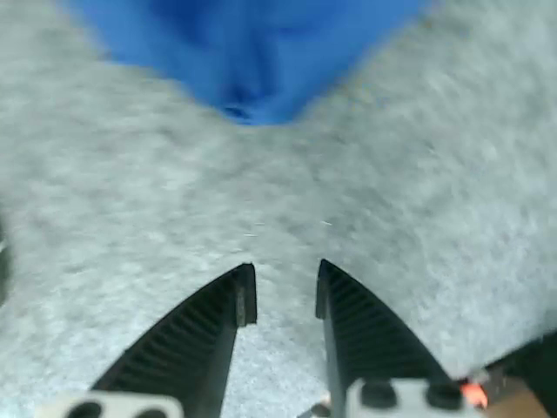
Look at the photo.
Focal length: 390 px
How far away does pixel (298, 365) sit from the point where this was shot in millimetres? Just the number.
240

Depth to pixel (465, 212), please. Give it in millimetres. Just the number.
192

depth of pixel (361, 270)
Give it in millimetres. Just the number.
205

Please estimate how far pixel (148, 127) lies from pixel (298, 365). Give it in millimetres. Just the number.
164

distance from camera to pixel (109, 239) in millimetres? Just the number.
188

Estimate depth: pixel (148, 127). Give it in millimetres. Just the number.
162

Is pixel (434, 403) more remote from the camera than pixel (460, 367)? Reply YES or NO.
NO

